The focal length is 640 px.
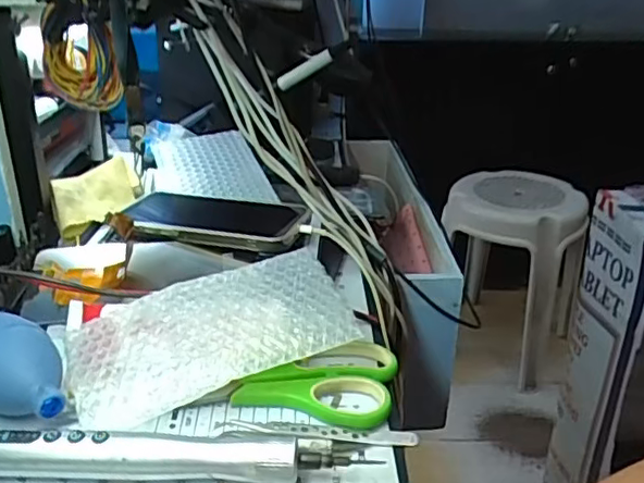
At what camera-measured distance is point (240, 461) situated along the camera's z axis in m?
0.316

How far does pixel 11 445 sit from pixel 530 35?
180.8 cm

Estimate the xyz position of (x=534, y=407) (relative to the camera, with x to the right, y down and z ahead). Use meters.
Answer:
(0.492, 0.384, 1.474)

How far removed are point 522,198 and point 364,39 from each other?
1.729 feet

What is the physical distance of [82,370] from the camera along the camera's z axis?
36.2 centimetres

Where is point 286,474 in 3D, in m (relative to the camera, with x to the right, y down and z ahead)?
(-0.018, 0.116, 0.317)

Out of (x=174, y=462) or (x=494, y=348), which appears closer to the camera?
(x=174, y=462)

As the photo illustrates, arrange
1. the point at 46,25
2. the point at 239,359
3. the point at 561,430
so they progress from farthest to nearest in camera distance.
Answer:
the point at 561,430 > the point at 46,25 > the point at 239,359

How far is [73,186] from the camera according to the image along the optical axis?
1.790 feet

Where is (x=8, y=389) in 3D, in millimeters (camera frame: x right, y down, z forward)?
(-167, 79, 338)

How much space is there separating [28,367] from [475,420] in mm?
1242

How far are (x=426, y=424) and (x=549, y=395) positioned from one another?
3.297 feet

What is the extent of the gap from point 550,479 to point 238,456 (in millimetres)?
929

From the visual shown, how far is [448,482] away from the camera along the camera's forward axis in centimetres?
124.8

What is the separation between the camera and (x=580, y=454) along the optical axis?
3.149 ft

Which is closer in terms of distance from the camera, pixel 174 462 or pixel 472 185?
pixel 174 462

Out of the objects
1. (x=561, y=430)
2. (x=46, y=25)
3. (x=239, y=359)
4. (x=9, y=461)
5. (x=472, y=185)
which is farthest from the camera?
(x=472, y=185)

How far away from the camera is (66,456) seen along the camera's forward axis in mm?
314

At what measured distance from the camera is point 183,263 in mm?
489

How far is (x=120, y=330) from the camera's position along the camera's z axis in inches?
15.14

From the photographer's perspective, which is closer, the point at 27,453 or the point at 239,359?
the point at 27,453

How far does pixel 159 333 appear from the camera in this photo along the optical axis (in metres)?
0.378

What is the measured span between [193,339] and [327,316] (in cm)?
8.1
